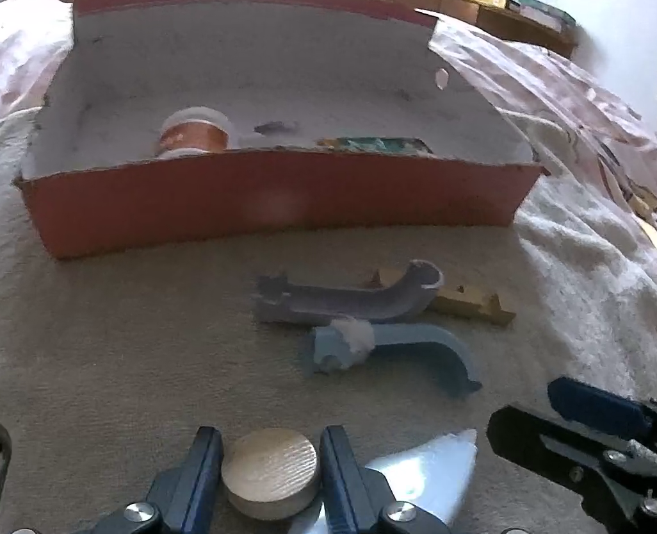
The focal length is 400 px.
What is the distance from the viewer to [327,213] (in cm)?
18.9

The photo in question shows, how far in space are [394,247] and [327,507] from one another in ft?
0.453

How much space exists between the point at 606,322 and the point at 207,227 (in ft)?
0.829

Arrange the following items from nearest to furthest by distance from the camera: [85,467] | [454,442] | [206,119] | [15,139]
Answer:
[85,467] → [454,442] → [206,119] → [15,139]

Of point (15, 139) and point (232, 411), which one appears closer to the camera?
point (232, 411)

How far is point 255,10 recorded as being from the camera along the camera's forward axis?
0.239 m

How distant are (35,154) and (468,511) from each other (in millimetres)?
235

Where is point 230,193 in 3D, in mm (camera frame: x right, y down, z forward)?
(-40, -31, 159)

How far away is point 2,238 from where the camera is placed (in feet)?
0.503

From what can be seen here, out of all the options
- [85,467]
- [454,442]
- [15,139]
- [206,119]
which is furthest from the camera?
[15,139]

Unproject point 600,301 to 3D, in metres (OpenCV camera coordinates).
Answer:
(0.192, 0.014, 0.228)

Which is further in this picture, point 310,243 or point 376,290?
point 310,243

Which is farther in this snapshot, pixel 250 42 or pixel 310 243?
pixel 250 42

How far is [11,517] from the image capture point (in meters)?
0.080

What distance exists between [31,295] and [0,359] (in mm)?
33

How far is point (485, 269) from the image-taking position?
0.697ft

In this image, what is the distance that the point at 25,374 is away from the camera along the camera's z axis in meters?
0.115

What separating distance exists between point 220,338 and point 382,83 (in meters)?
0.274

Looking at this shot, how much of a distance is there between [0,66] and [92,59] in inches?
8.18

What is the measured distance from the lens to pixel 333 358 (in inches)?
5.41

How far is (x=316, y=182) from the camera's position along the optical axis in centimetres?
16.9

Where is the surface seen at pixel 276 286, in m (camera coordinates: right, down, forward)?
(-0.021, 0.008, 0.158)

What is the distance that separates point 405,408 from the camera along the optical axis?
0.479 feet
